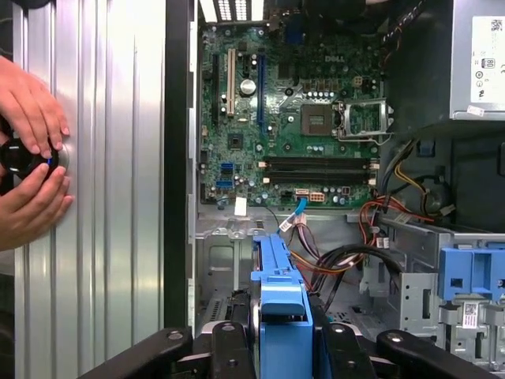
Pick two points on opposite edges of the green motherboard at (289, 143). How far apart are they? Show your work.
Real size ~ 22.1 cm
Endpoints: (288, 205), (292, 41)
Size in pixels = sqrt((292 - 288)**2 + (205 - 41)**2) = 164 px
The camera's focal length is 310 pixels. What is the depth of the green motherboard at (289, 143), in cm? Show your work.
Depth = focal length * real size / size in pixels = 310 * 22.1 / 164 = 41.8 cm
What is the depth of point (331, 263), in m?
0.388
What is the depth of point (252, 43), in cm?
41.8
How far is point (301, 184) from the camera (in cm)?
42.4
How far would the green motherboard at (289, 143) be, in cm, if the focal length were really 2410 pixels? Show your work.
Depth = focal length * real size / size in pixels = 2410 * 22.1 / 164 = 324.8 cm
